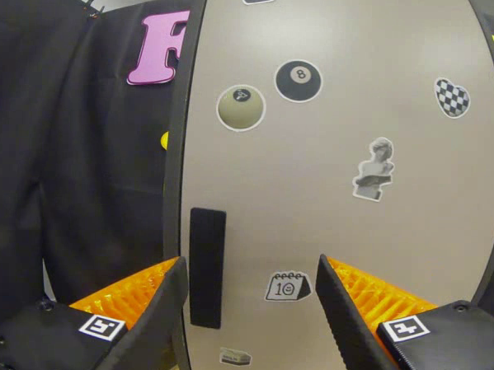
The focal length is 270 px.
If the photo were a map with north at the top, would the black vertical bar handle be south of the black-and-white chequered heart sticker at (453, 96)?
Yes.
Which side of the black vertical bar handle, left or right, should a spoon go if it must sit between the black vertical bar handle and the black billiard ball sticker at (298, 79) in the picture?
Right.
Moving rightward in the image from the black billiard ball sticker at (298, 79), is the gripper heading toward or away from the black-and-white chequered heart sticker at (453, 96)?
Toward.
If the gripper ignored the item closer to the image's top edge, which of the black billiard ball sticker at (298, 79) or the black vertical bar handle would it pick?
The black vertical bar handle.
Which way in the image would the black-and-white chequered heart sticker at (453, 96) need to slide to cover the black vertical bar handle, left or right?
Left.
